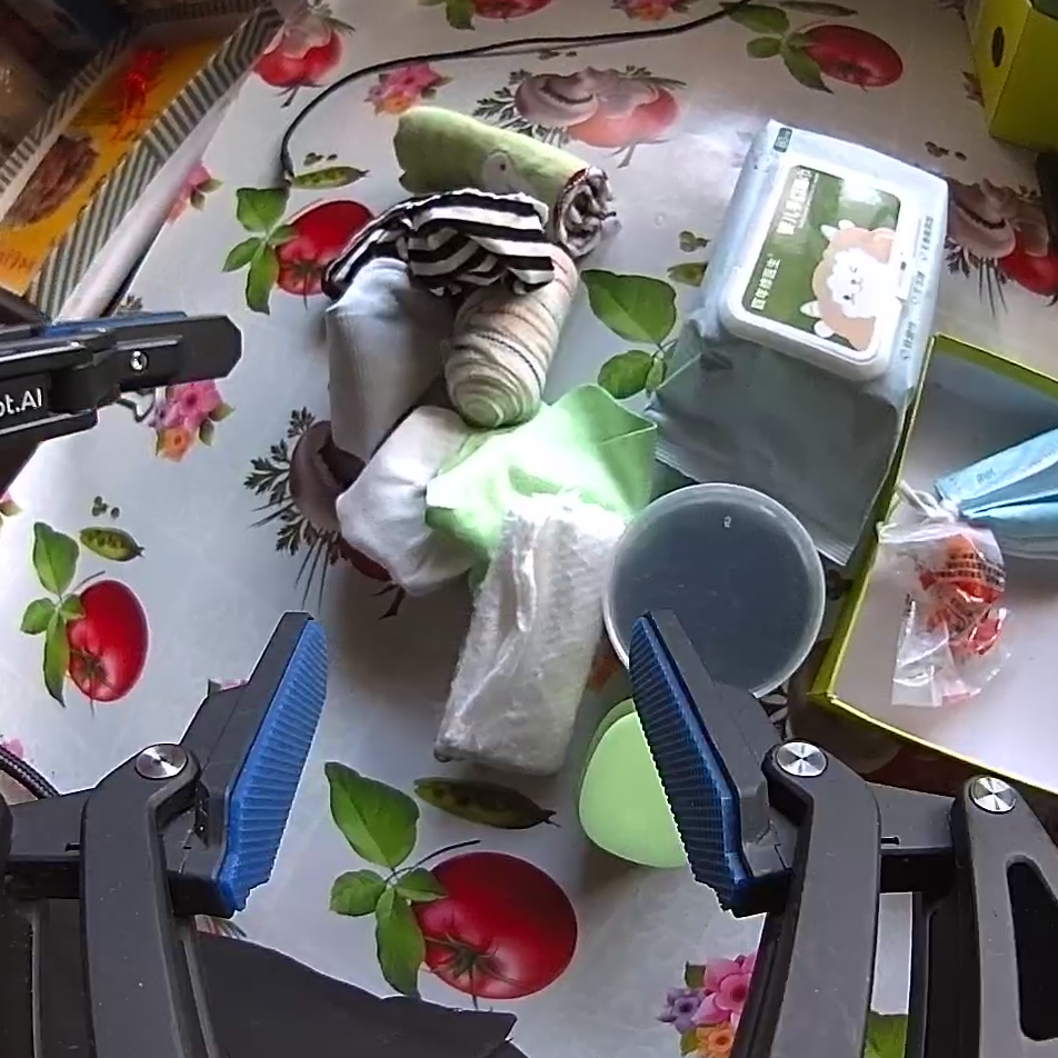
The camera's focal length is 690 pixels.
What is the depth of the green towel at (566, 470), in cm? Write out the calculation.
Physical size ≈ 8.6 cm
Opposite edges: (441, 530), (655, 428)
Apparent size = √((655 − 441)² + (530 − 428)²) = 237 px
Depth = focal length × physical size ÷ apparent size = 690 × 8.6 ÷ 237 = 25.0 cm
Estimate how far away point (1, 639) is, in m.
0.336
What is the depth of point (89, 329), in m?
0.157
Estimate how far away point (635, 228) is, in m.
0.319
